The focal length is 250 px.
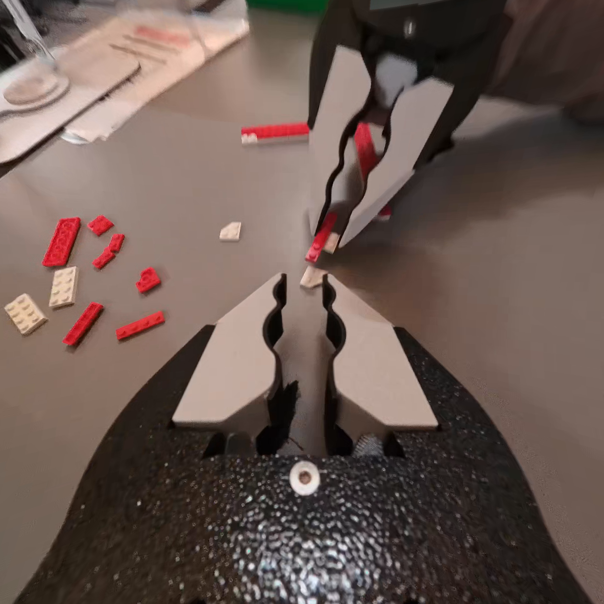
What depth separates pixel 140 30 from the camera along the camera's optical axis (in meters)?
0.386

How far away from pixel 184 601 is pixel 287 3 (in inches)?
24.03

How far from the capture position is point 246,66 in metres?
0.327

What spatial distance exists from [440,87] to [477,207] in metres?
0.110

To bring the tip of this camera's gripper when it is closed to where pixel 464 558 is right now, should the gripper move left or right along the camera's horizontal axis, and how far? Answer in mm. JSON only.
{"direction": "right", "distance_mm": 26}

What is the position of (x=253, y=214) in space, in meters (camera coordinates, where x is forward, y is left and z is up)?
(0.219, 0.042, 0.075)

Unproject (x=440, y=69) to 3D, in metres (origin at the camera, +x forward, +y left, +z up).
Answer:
(0.131, -0.071, 0.120)

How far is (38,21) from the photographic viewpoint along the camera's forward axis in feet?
8.127

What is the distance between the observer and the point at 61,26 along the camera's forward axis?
2404 millimetres

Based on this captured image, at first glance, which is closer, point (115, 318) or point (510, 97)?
point (115, 318)

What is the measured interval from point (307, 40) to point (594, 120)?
0.345 metres

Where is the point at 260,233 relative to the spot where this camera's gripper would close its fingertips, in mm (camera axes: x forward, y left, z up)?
(58, 35, 42)

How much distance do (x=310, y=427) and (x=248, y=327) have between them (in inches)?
3.43

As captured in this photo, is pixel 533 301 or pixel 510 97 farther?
pixel 510 97

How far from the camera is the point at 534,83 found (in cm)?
19.4

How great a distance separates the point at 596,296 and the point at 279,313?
0.717 ft

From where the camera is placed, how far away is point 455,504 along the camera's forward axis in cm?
4.6

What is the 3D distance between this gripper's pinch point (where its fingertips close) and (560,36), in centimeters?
23.5

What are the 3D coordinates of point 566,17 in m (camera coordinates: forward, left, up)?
(0.160, -0.167, 0.180)

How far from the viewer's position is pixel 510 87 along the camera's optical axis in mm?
199

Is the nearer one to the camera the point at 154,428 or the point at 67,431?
the point at 154,428

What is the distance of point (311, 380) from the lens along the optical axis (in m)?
0.159

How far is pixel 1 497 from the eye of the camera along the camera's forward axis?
0.141 m

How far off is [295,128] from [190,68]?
0.671ft

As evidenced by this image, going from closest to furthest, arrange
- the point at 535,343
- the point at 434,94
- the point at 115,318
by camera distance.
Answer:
the point at 434,94 < the point at 535,343 < the point at 115,318

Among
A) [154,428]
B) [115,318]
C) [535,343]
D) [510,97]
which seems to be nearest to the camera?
[154,428]

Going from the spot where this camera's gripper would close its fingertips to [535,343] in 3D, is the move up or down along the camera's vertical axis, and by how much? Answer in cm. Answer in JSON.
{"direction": "down", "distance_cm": 4.2}
